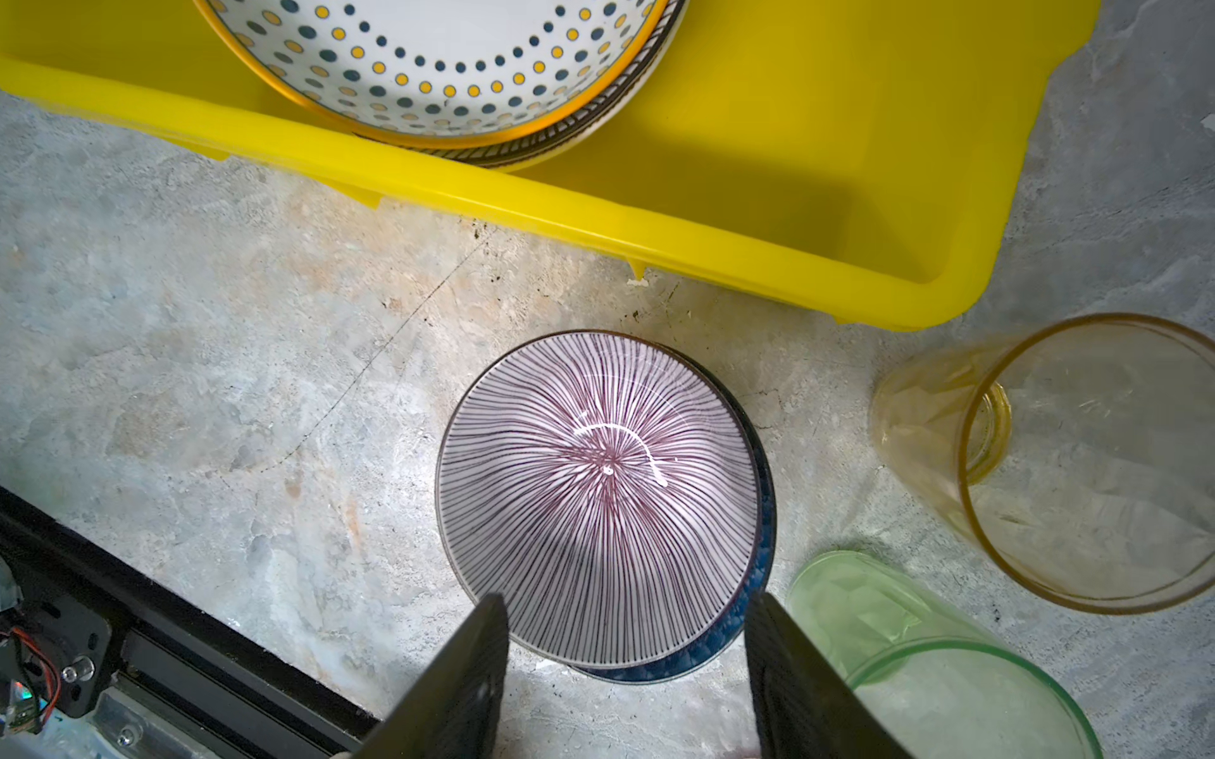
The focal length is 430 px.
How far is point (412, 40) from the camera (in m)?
0.199
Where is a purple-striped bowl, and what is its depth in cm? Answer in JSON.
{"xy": [598, 492], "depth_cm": 19.3}
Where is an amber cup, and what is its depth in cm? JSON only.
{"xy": [1084, 460], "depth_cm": 20.4}
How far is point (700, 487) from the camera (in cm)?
17.6
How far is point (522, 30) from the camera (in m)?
0.199
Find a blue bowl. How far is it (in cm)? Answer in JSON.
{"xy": [722, 635], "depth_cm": 14.6}
